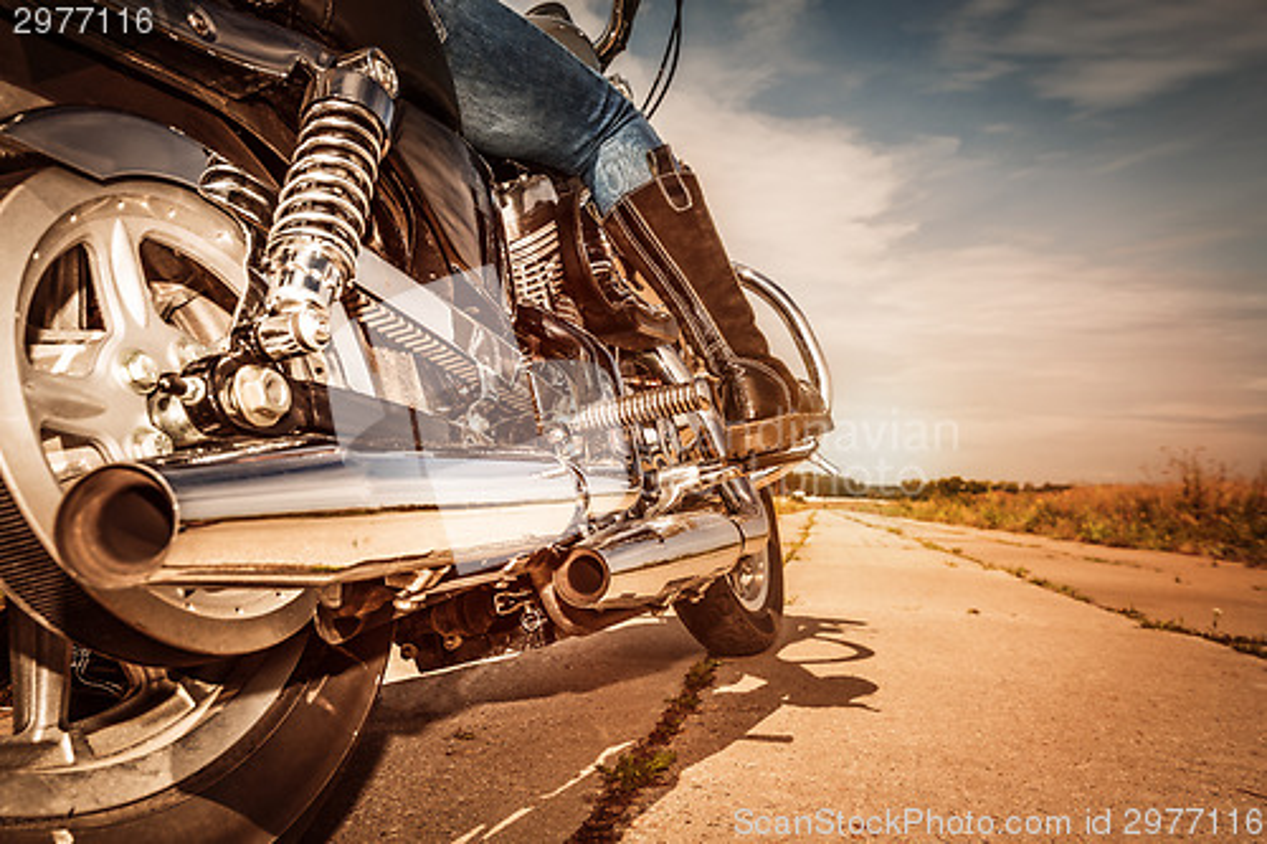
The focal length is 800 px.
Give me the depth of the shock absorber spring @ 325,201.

777 millimeters.

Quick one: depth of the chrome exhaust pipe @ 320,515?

635 millimeters.

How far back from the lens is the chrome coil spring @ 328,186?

783 millimeters.

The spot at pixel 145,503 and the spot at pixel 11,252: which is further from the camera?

The spot at pixel 11,252.

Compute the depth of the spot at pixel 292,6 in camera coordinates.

810 millimeters.

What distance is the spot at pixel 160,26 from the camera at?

710 millimeters.

